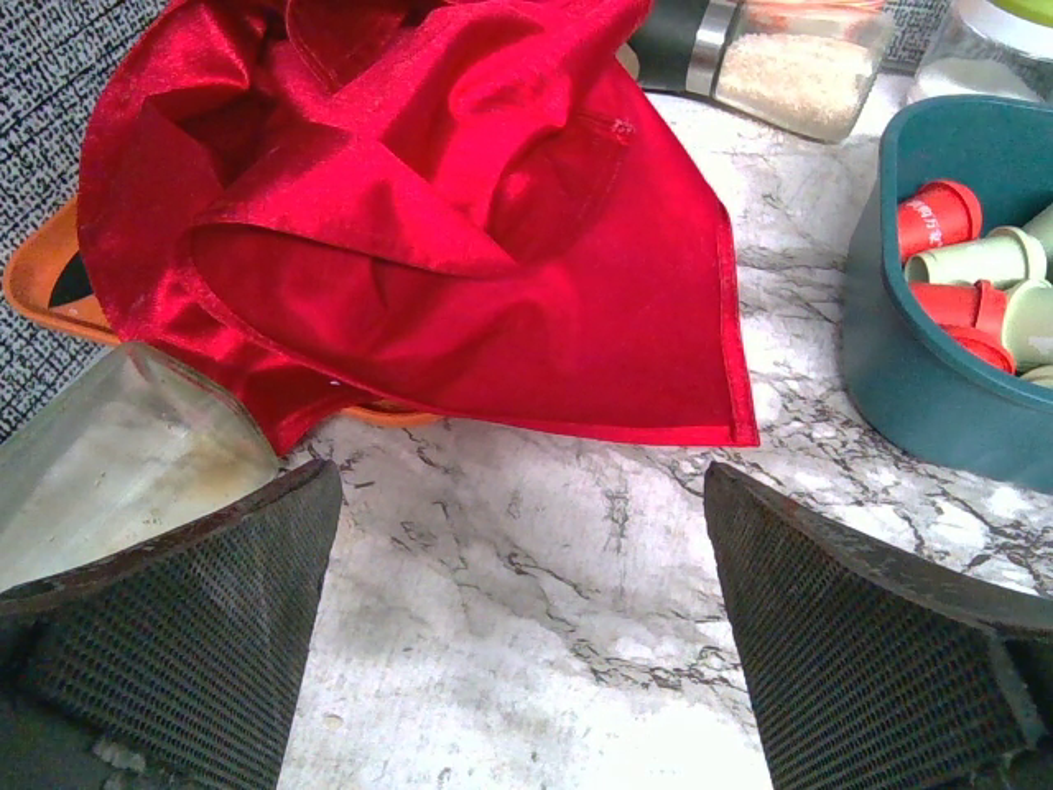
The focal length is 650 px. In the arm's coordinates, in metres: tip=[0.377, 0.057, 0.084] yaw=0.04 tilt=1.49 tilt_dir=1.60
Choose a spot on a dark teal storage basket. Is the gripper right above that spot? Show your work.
Dark teal storage basket: at (938, 402)
Going straight down, the gripper lands at: (501, 588)
Gap right in the picture ≈ 0.143 m
Gap up in the picture ≈ 0.046 m
Picture right, in the arm's axes = (cos(yaw), sin(yaw)) = (cos(0.04), sin(0.04)) = (0.999, 0.040)
Picture up, in the arm's axes = (-sin(yaw), cos(yaw)) = (-0.040, 0.999)
Move = gap right × picture right + gap up × picture up = 0.143 × (0.999, 0.040) + 0.046 × (-0.040, 0.999) = (0.141, 0.052) m
New position = tip + move = (0.377, 0.057) + (0.141, 0.052) = (0.518, 0.109) m
Length of the move = √(0.141² + 0.052²) = 0.150 m
Lined up (within 0.02 m)? 0.150 ≥ 0.02, so no
